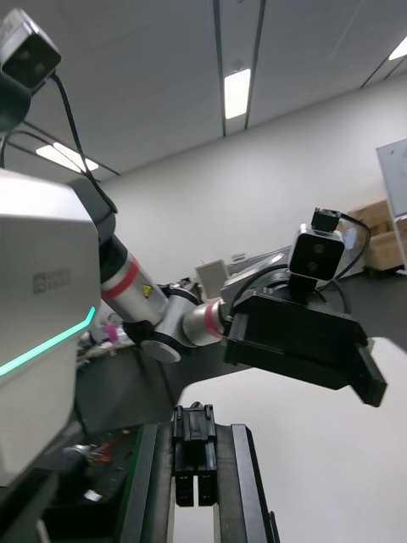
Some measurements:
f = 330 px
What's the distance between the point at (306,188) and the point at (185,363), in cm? 296.9 cm
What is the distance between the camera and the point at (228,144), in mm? 4953 mm
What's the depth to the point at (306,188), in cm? 476.1 cm
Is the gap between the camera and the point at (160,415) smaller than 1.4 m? no
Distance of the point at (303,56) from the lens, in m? 3.451 m
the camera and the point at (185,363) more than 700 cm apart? no
